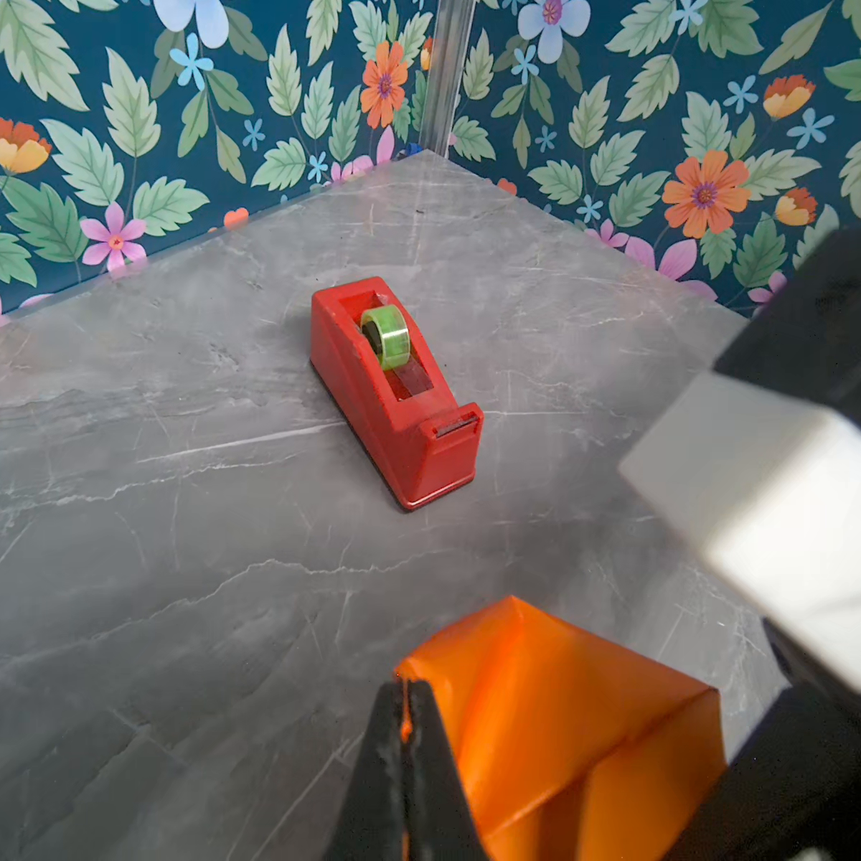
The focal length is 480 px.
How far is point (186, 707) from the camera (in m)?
0.240
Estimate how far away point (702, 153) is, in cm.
54.0
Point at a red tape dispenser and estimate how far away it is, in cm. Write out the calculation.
Pixel: (372, 356)
Edges: (333, 287), (459, 486)
Apparent size = sqrt((459 - 333)^2 + (486 - 287)^2) = 236 px
True size: about 16.1 cm
Distance = focal length * true size / apparent size = 480 * 16.1 / 236 = 32.7 cm
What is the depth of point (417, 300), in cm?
47.5
